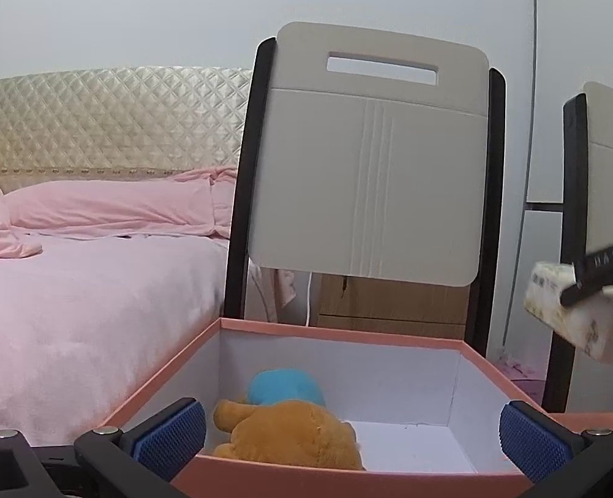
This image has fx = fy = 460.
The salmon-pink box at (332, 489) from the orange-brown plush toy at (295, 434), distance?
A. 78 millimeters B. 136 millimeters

B. 136 millimeters

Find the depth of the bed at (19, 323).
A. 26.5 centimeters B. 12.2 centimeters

A. 26.5 centimeters

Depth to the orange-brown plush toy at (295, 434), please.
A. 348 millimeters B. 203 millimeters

A. 348 millimeters

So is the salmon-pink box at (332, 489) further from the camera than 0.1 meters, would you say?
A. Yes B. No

A. Yes

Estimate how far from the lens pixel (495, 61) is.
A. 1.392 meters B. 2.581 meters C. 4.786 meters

A. 1.392 meters

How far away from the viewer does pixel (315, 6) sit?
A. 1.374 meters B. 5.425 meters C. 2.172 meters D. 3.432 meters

A. 1.374 meters

